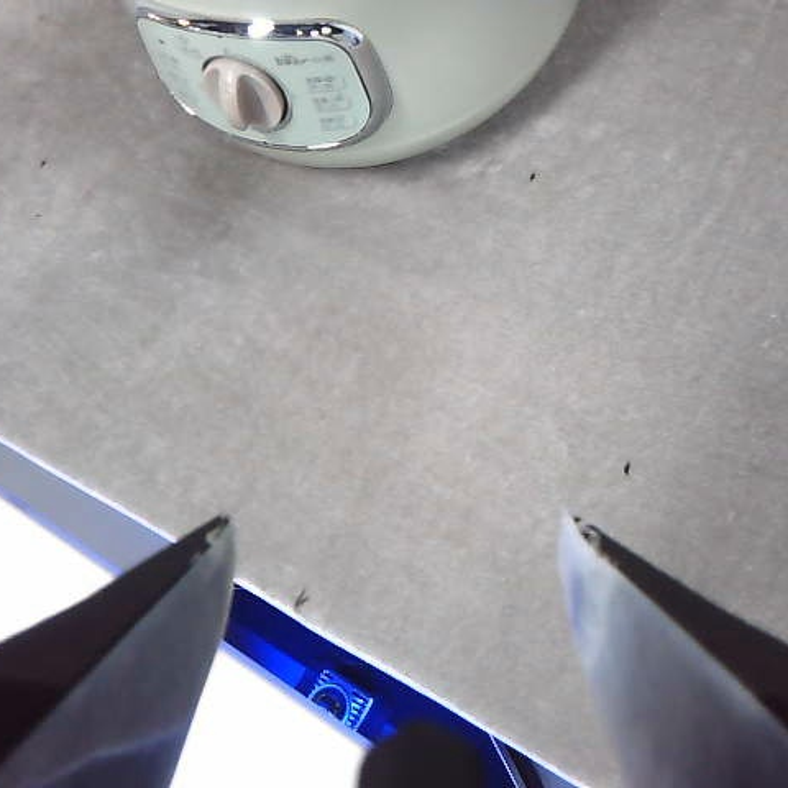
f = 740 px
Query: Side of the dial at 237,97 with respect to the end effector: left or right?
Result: left
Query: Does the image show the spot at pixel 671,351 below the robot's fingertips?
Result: no
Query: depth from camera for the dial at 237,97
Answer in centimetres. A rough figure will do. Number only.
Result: 33
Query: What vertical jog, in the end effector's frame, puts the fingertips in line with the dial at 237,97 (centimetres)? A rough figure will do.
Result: 7 up
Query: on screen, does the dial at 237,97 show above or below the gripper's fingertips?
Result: above
